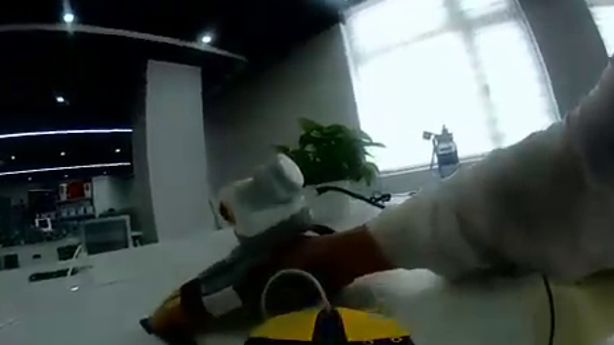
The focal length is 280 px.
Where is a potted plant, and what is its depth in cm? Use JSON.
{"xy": [330, 153], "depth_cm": 89.7}
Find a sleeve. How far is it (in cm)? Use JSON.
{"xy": [540, 219], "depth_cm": 18.0}
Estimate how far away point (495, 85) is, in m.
1.70
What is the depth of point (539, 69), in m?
1.45
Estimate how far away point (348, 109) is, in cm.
246.0
